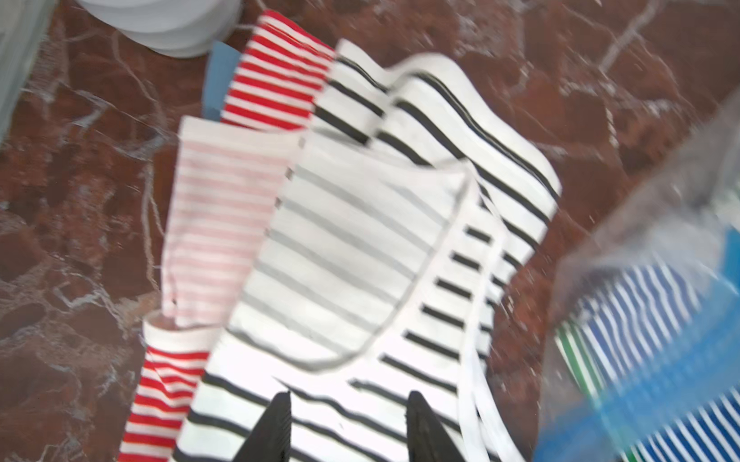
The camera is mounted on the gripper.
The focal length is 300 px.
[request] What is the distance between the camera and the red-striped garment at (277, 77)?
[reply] ~7.4 in.
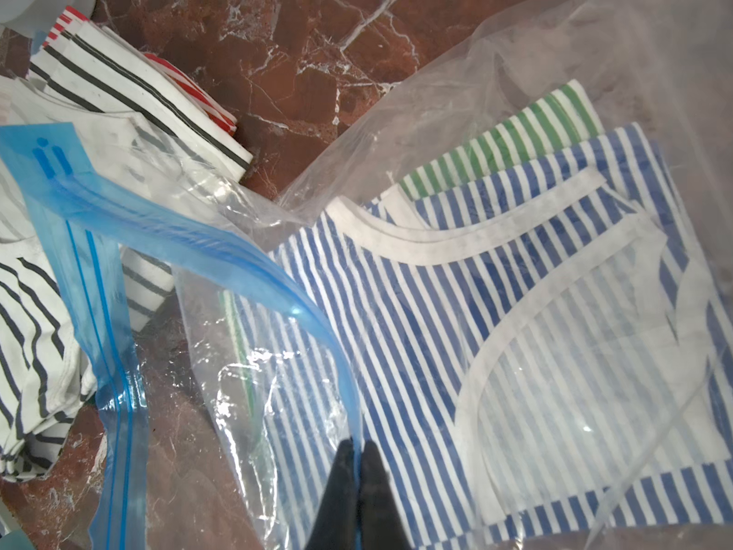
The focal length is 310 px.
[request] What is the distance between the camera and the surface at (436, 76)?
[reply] ~9.0 in.
